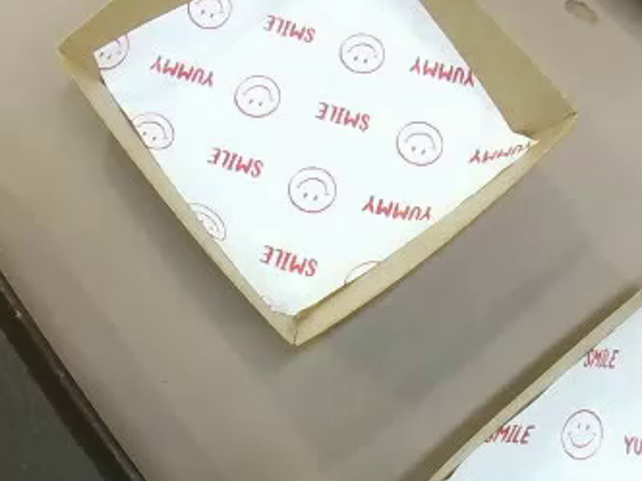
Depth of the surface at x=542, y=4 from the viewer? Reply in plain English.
It's roughly 28 centimeters from the lens.
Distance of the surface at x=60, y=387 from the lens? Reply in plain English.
Maybe 23 centimeters.
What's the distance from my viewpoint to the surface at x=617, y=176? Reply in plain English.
Estimated at 26 centimeters.
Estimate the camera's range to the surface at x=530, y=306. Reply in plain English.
About 25 centimeters from the camera.
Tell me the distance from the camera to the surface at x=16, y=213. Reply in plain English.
It's about 26 centimeters away.
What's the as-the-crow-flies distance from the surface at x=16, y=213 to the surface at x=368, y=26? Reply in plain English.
That's roughly 16 centimeters.
